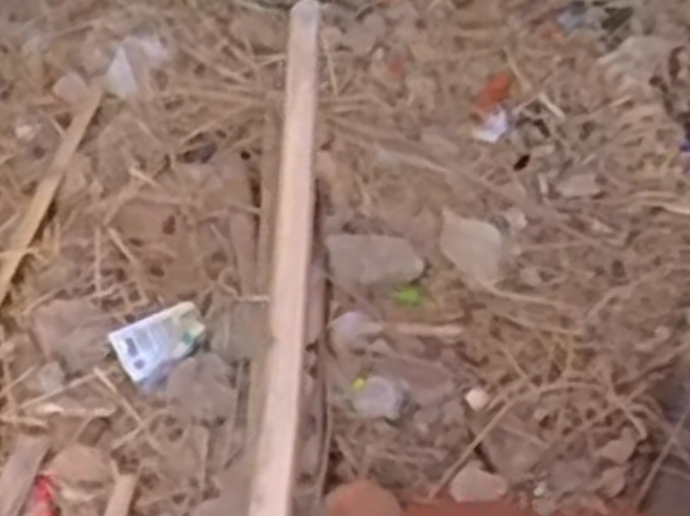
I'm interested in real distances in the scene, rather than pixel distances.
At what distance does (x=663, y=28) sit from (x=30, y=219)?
2.645 feet

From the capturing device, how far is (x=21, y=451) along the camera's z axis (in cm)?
105.1

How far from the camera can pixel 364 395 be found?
1076mm

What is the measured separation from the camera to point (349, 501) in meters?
0.953

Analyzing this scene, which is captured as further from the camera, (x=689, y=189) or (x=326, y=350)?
(x=689, y=189)

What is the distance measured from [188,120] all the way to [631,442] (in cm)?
63.6

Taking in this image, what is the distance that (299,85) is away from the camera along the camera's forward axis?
646mm

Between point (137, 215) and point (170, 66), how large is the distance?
0.874 feet

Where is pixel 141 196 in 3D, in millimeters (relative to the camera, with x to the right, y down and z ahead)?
(-226, -69, 1269)

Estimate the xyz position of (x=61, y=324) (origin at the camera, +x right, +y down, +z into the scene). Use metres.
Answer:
(-0.280, 0.065, 1.145)

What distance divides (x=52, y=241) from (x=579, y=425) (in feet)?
1.907

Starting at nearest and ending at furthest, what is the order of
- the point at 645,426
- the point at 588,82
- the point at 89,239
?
the point at 645,426 < the point at 89,239 < the point at 588,82

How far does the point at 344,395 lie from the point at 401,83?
19.01 inches

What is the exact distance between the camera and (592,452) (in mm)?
1034

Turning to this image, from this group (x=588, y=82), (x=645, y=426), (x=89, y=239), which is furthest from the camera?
(x=588, y=82)

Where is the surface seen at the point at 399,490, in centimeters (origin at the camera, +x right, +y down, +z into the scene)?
(4.9, 20.7, 103.2)

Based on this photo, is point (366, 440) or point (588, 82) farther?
point (588, 82)

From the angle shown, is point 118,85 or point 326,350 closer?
point 326,350

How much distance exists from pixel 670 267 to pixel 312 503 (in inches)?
19.63

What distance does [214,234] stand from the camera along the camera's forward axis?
120.3 cm

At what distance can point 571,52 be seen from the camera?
1402 mm

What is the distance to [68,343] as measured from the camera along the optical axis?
1.124 metres

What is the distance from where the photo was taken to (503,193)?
4.098 feet
